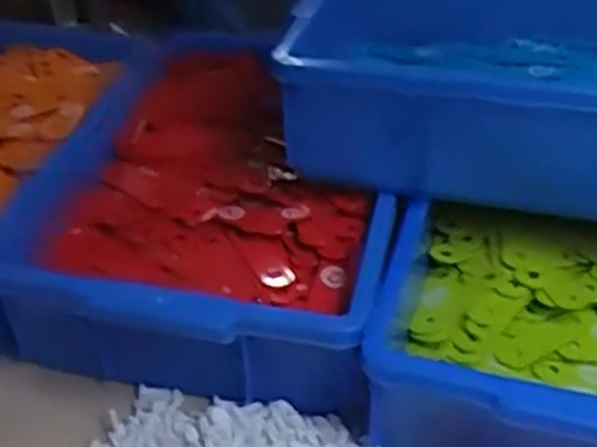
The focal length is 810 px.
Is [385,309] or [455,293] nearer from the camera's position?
[385,309]

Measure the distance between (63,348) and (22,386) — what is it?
48 mm

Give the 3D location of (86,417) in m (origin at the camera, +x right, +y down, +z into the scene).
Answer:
(-0.136, 0.125, 0.520)

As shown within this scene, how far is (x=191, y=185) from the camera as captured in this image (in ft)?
1.92

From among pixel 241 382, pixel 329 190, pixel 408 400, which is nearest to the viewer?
pixel 408 400

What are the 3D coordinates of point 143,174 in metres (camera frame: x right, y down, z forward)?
(-0.114, -0.036, 0.592)

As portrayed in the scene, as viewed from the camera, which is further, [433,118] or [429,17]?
[429,17]

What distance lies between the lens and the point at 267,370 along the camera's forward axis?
497 millimetres

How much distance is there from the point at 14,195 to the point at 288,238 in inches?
7.79

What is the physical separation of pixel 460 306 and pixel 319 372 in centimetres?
11.5

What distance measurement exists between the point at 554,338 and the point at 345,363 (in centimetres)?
14.7

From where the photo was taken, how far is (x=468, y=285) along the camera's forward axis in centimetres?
55.6

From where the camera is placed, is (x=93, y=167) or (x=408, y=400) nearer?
(x=408, y=400)

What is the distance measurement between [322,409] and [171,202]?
0.18 m

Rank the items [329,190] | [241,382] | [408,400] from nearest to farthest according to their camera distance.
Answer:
[408,400] < [241,382] < [329,190]

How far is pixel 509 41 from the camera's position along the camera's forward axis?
0.65m

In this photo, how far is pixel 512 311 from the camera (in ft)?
1.76

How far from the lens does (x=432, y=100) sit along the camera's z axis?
0.48 m

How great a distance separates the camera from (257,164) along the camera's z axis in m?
0.60

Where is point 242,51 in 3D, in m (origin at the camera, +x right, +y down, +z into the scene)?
(-0.049, -0.152, 0.714)

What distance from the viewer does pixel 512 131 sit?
49.1cm

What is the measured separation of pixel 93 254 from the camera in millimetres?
548

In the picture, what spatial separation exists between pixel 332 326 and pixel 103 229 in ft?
0.65
